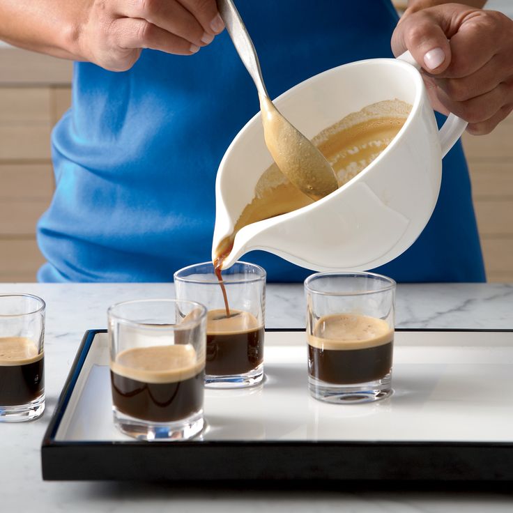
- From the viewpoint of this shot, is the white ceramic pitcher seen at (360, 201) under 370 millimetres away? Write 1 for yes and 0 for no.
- 0
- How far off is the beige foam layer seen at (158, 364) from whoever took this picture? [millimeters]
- 796 millimetres
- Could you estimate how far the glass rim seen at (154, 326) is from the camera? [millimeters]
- 784 millimetres
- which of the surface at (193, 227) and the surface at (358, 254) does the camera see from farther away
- the surface at (193, 227)
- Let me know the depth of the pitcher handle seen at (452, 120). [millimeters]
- 859 millimetres
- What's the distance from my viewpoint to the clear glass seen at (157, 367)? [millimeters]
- 793 millimetres
